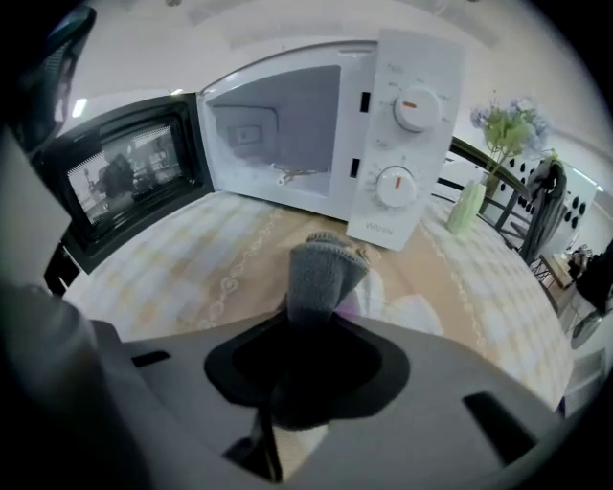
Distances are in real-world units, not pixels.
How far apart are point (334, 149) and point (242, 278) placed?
7.67 inches

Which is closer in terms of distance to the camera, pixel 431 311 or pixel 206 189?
pixel 431 311

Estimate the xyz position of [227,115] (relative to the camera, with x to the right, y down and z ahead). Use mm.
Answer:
(-192, -301, 254)

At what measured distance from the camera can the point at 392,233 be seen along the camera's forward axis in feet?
0.549

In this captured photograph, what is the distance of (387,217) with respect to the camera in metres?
0.157

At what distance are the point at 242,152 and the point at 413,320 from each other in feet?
1.660

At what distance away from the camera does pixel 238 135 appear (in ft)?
1.061

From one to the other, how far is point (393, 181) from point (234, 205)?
0.956ft

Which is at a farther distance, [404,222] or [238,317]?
[404,222]

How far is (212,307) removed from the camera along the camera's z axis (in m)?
0.124

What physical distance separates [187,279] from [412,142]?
28.6 cm

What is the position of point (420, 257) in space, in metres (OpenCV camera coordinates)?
(0.173, 0.027, 0.188)

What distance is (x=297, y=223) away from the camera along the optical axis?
242mm

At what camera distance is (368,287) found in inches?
5.91

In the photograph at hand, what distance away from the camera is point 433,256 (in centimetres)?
18.9

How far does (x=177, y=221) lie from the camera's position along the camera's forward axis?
23.6cm

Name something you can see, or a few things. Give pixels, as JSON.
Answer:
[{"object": "cloth", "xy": [323, 271]}]

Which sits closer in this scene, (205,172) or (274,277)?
(274,277)
